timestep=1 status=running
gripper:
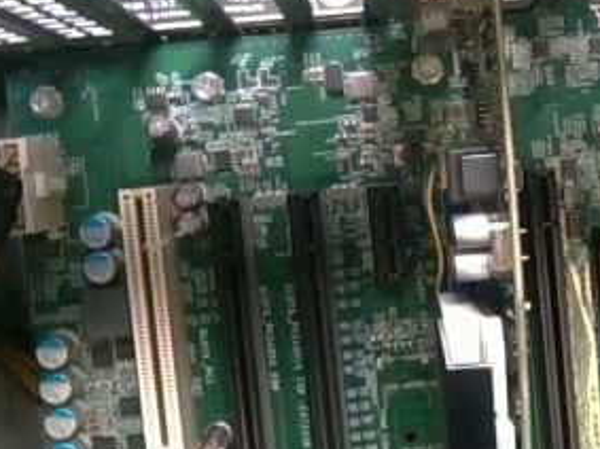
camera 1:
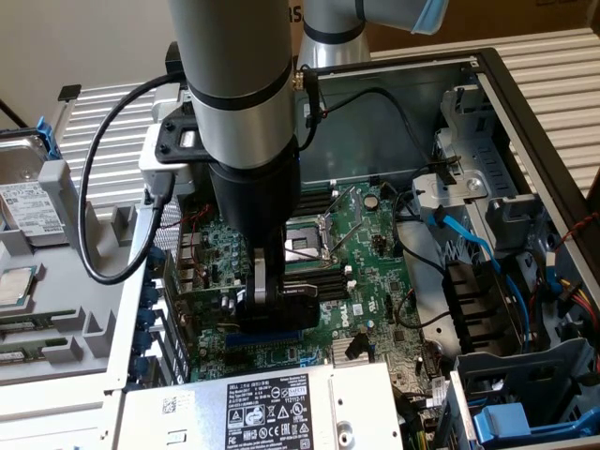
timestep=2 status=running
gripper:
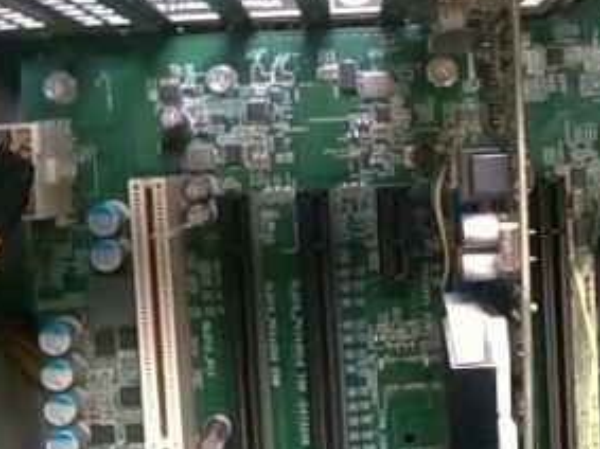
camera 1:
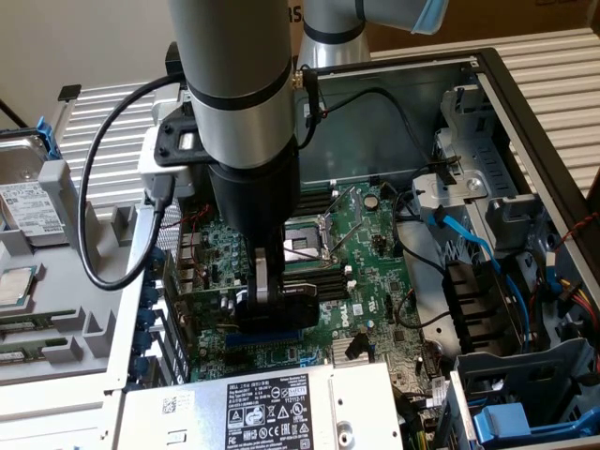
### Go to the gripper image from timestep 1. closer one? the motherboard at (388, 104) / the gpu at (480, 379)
gpu

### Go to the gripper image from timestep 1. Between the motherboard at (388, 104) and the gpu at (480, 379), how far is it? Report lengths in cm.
10.7

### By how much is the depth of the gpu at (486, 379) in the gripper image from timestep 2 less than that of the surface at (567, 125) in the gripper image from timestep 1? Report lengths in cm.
8.4

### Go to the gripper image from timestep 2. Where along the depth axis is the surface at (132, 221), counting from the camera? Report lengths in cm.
21.5

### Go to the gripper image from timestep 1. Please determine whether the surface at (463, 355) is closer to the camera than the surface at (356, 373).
yes

